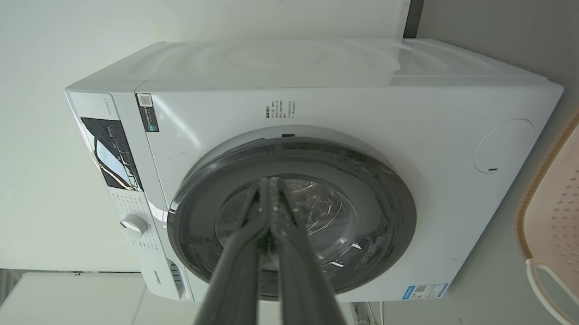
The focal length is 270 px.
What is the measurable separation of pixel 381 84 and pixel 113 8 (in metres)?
0.940

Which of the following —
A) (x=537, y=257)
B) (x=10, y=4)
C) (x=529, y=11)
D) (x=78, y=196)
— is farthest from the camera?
(x=78, y=196)

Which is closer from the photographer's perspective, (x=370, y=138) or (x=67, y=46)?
(x=370, y=138)

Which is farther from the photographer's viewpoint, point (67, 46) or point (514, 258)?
point (67, 46)

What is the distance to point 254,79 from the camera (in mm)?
475

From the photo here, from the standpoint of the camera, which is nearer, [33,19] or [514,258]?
[514,258]

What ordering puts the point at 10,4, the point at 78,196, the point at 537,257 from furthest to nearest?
1. the point at 78,196
2. the point at 10,4
3. the point at 537,257

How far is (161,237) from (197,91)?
13.97 inches

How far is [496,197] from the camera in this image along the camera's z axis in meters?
0.618

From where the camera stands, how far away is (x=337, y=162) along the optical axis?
448mm

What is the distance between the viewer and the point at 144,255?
2.047 ft

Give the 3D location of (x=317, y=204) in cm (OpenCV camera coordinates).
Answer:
(5.8, 9.0, 58.5)

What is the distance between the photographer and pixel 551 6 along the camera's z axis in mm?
510

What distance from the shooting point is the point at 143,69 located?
0.525 meters

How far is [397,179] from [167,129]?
1.345ft

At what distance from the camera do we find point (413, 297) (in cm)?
79.7

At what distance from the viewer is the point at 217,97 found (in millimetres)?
430

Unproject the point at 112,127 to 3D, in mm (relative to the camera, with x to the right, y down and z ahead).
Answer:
(-312, -62, 449)

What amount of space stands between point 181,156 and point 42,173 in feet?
3.792

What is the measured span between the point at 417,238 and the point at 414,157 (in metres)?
0.239

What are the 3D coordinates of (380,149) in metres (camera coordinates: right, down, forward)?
(0.164, -0.023, 0.509)

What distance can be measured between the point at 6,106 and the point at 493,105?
62.49 inches

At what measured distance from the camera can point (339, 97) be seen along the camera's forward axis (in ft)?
1.478
